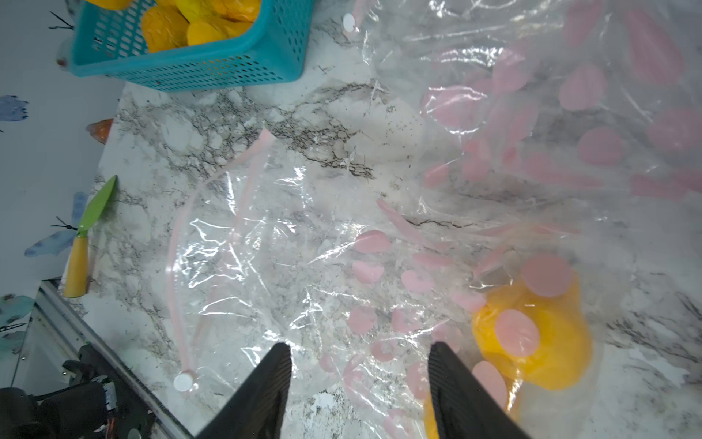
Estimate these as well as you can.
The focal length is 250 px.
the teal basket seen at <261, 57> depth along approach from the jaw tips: 0.24 m.
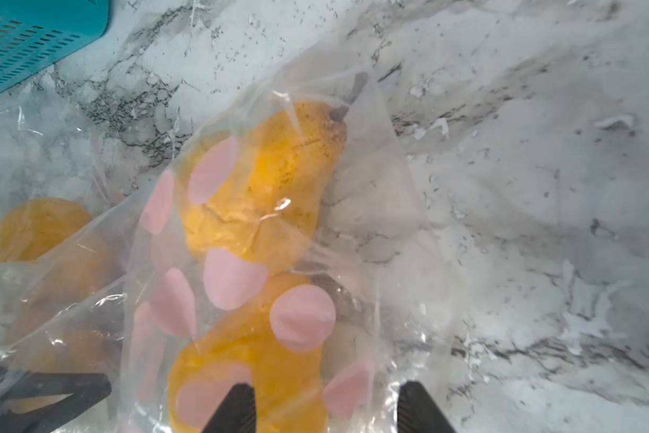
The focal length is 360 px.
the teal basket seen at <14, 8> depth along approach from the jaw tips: 0.21 m.
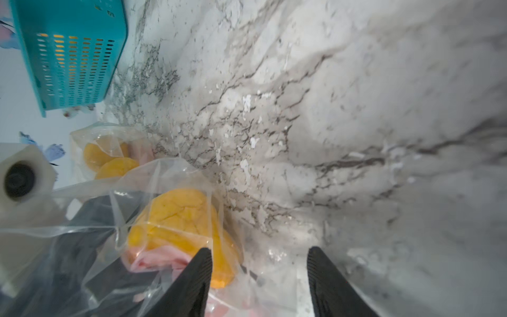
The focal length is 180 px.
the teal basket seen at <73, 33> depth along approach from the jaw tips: 0.19 m.
